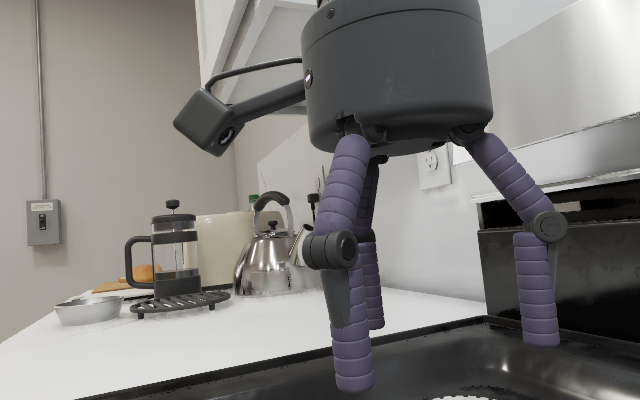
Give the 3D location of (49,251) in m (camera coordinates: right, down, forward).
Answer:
(-1.226, 0.233, 1.886)

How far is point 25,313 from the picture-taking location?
182.7 centimetres

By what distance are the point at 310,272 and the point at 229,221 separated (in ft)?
0.94

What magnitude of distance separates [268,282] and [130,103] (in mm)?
1643

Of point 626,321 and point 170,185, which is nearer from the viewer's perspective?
point 626,321

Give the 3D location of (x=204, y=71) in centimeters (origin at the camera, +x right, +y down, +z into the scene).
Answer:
(-23.4, -26.0, 84.3)

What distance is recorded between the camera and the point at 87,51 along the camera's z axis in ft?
6.69

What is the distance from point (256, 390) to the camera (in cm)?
30.7

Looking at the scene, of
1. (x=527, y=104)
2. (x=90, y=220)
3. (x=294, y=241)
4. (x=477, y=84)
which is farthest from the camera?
(x=90, y=220)

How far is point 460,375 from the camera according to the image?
13.99 inches

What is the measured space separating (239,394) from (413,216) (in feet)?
1.59

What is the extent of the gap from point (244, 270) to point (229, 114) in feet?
2.29

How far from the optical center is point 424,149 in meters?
0.20

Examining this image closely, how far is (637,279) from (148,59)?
2.28 meters

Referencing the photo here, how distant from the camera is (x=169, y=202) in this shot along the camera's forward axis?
3.045ft

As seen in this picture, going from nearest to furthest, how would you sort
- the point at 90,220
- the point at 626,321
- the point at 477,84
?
the point at 477,84, the point at 626,321, the point at 90,220

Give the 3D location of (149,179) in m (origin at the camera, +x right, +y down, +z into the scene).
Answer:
(-0.852, -0.102, 2.078)

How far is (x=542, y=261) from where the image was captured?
0.17m

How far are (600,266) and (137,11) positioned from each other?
2388 mm

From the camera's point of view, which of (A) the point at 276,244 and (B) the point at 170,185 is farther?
(B) the point at 170,185

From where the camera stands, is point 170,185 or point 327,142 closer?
point 327,142

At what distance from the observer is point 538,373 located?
0.32m

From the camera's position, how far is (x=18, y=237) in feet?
6.07
